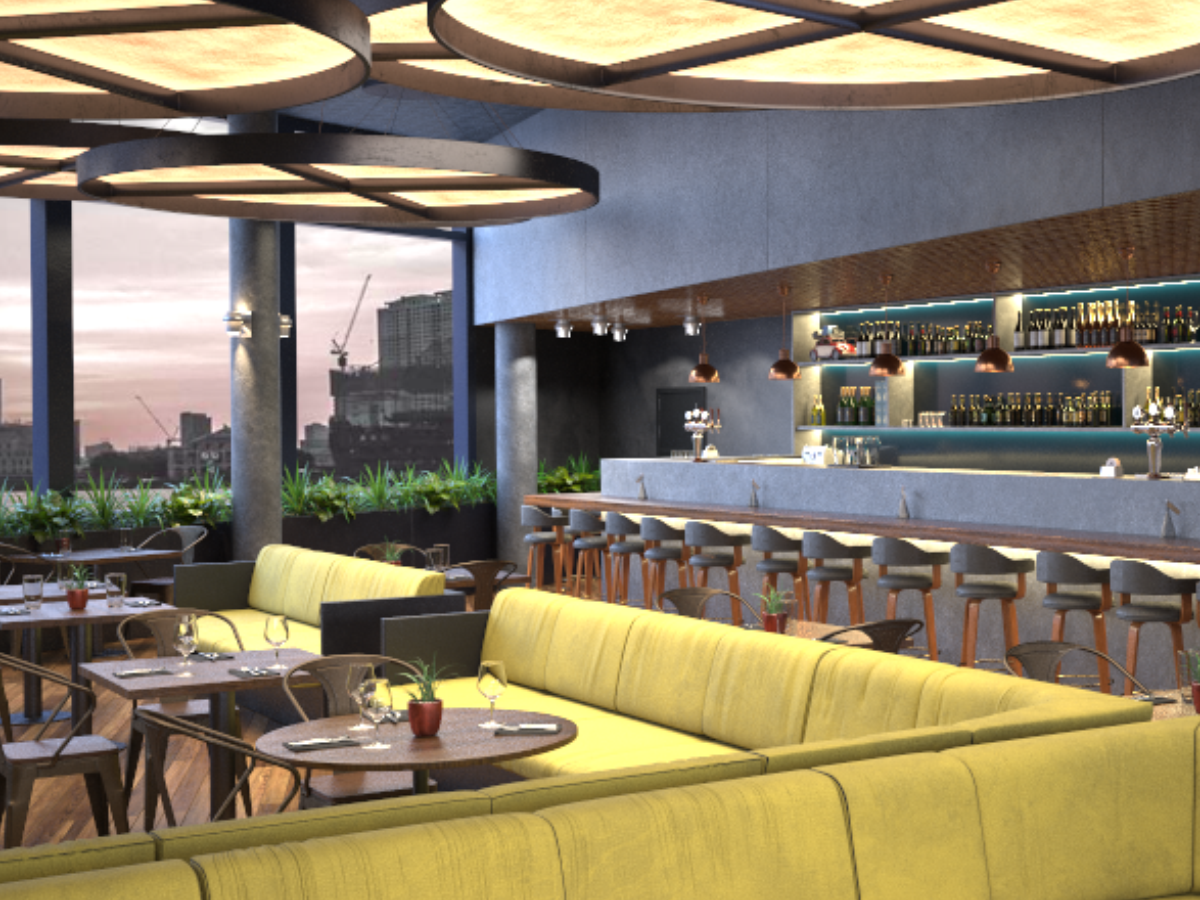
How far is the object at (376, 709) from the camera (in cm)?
562.5
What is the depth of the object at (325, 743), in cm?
567.5
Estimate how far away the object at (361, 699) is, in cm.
598.0
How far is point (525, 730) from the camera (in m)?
5.872
